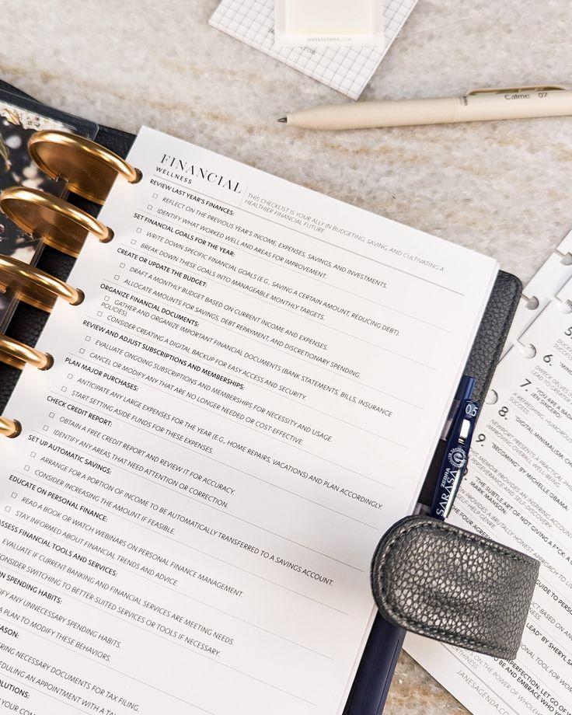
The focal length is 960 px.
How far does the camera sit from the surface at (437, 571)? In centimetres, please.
28.5 cm.
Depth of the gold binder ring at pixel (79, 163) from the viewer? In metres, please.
Looks like 0.322 m.
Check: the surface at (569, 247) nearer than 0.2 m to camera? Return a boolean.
false
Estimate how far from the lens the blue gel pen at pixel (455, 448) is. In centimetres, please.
Approximately 32.0 cm.
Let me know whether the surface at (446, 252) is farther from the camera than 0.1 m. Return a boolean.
true
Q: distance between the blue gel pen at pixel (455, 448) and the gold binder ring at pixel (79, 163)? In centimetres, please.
Estimated: 15.8 cm.
